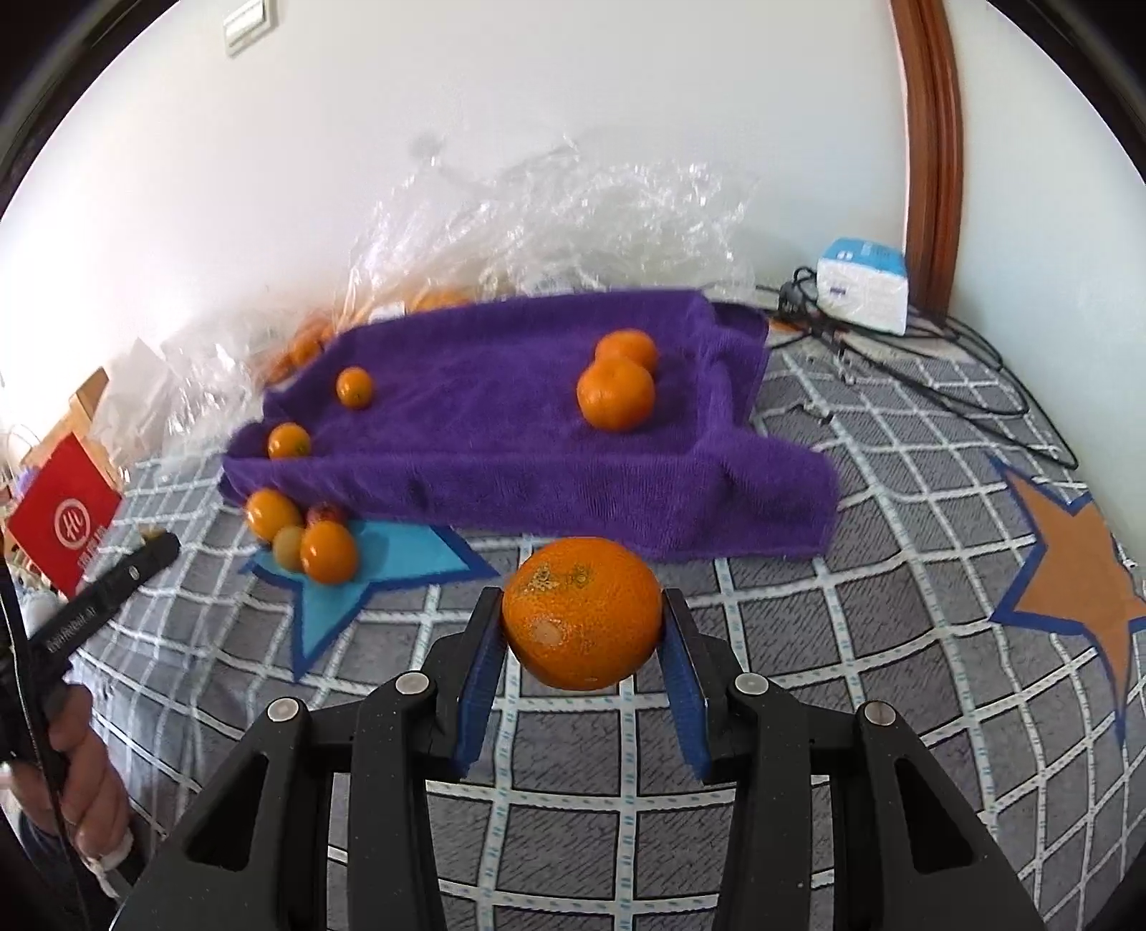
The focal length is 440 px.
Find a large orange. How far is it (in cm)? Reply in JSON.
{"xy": [582, 602], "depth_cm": 9.8}
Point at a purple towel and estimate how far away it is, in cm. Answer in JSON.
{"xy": [471, 435], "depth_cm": 26.4}
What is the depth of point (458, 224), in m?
0.391
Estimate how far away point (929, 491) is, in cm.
17.9
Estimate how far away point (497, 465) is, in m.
0.190
